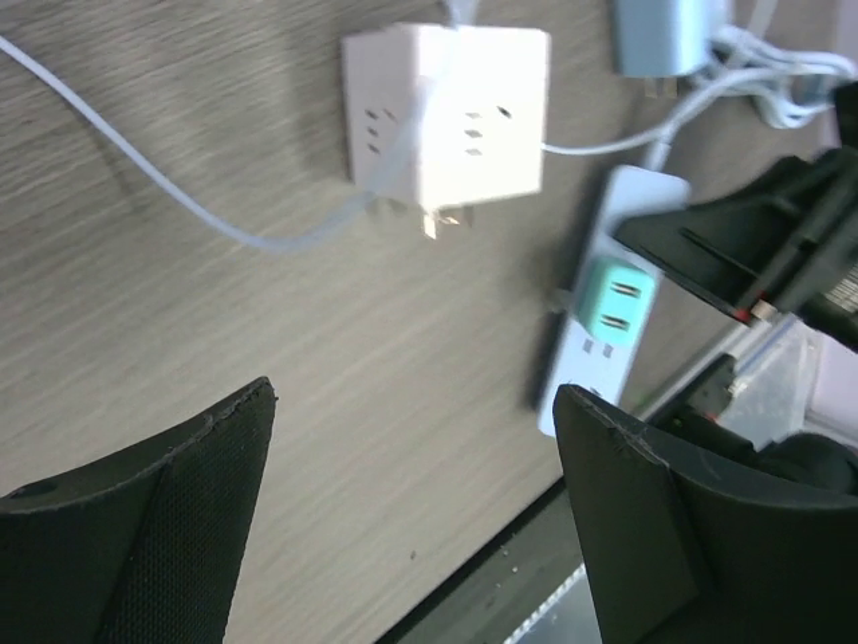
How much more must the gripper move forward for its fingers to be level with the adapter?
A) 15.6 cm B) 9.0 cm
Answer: B
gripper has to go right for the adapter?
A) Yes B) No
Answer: A
